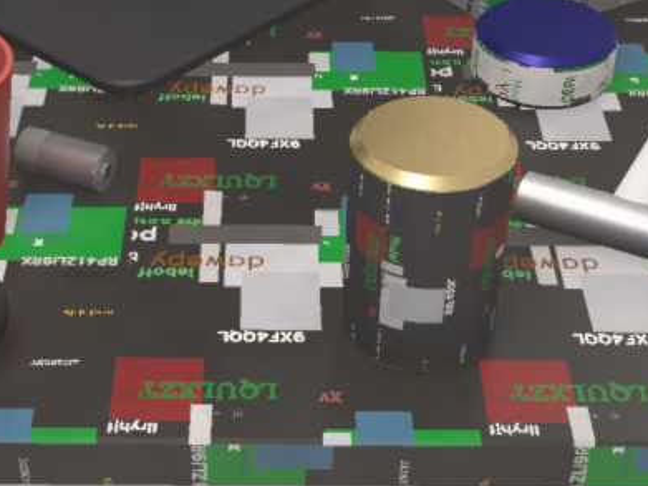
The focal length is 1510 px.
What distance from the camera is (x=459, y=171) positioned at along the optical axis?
0.643m

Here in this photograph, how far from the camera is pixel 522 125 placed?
883 millimetres

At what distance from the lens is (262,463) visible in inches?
26.46

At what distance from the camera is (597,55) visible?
884 millimetres

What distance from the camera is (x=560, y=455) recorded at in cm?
67.4

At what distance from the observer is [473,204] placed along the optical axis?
25.46 inches

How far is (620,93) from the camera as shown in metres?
0.914

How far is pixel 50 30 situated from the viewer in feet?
3.079
